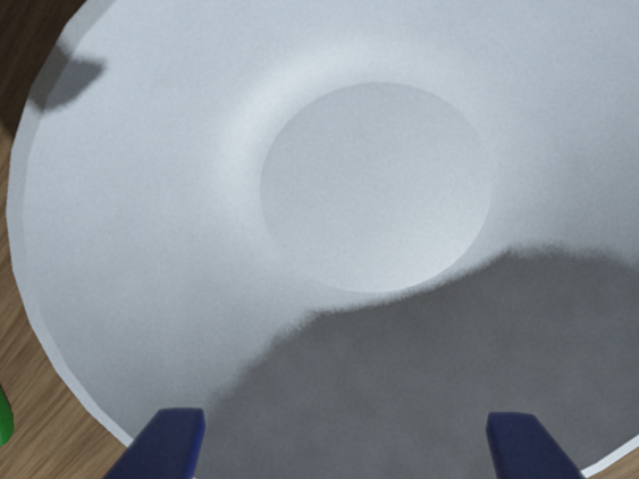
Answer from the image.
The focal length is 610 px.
**Question:** Less than 80 mm between the lens and the bowl @ <396, 212>? True or false?
**Answer:** False

**Question:** In terms of distance to the camera, which is greater: pixel <43, 277> or pixel <154, 335>?
**Answer:** pixel <154, 335>

**Question:** Say the depth of pixel <566, 437>. (in mm) Number only.
**Answer:** 153

**Question:** What is the distance between the bowl @ <396, 212> and pixel <623, 262>, measured point to point, in mm? Number only.
**Answer:** 57

**Question:** What distance is pixel <623, 262> from the camera at, in mm? Number only.
**Answer:** 146

**Question:** Distance between pixel <175, 146> and pixel <530, 126> please
(in mm) Number only.
**Answer:** 86

